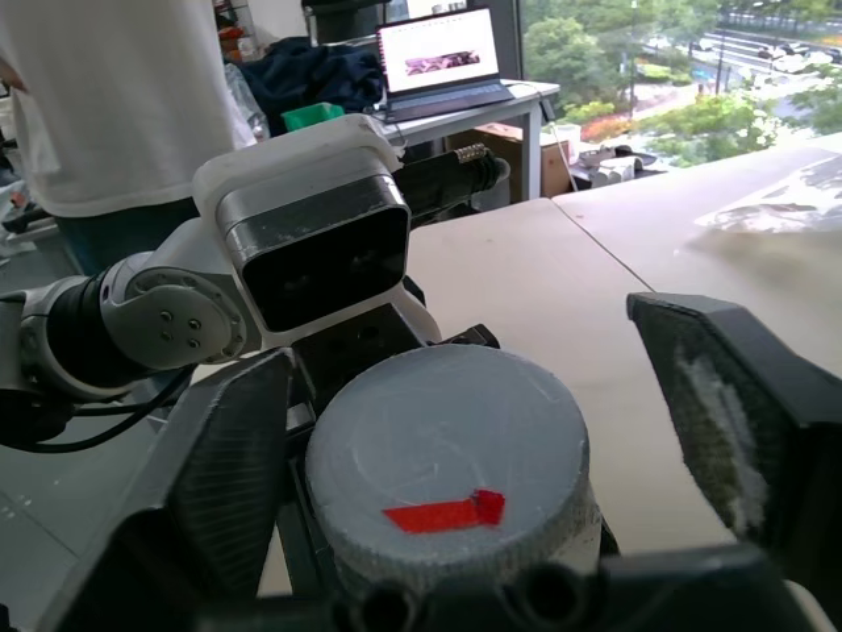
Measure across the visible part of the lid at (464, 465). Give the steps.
Actual size ≈ 4.6 cm
Edge pixels: (309, 485), (587, 450)
Size in the image = √((587 - 309)² + (485 - 450)²) = 280 px
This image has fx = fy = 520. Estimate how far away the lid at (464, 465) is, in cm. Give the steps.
Distance = focal length × actual size / size in the image = 520 × 4.6 / 280 = 8.5 cm
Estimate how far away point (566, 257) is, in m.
0.524
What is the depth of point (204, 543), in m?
0.066
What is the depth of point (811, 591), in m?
0.063
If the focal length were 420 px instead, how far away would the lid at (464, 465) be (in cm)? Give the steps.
Distance = focal length × actual size / size in the image = 420 × 4.6 / 280 = 6.9 cm
